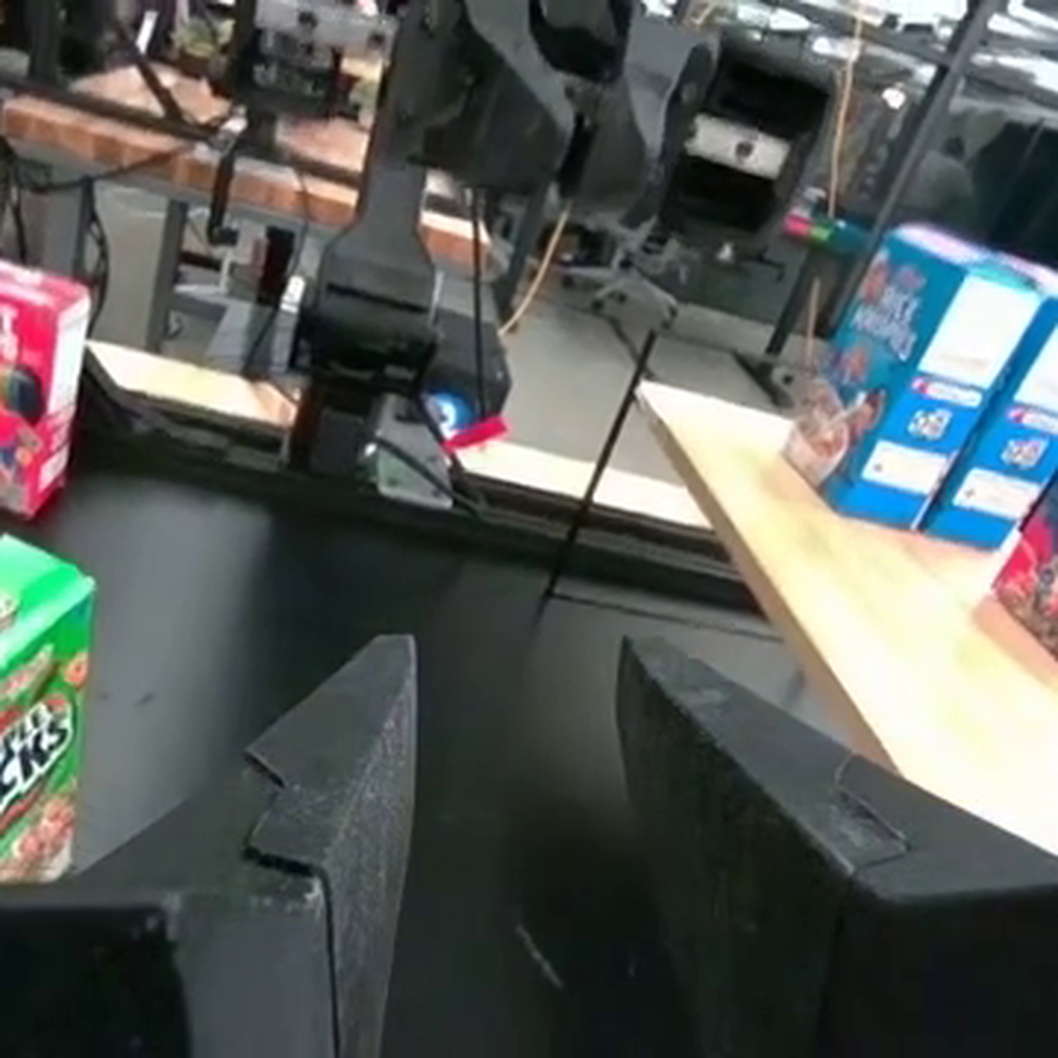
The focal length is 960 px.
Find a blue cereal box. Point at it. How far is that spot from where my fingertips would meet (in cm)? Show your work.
Where the fingertips would meet: at (539, 683), depth ≈ 10.9 cm
Blue cereal box: at (944, 307), depth ≈ 40.5 cm
Forward = object depth - fingertip depth = 40.5 - 10.9 = 29.6 cm
Right of the fingertips ≈ 20.2 cm
Down from the fingertips ≈ -10.9 cm
Straight-line distance = sqrt(forward^2 + right^2 + down^2) = sqrt(29.6^2 + 20.2^2 + (-10.9)^2) = 37.5 cm
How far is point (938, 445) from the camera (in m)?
0.432
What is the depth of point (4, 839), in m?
0.278
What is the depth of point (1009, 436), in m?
0.431
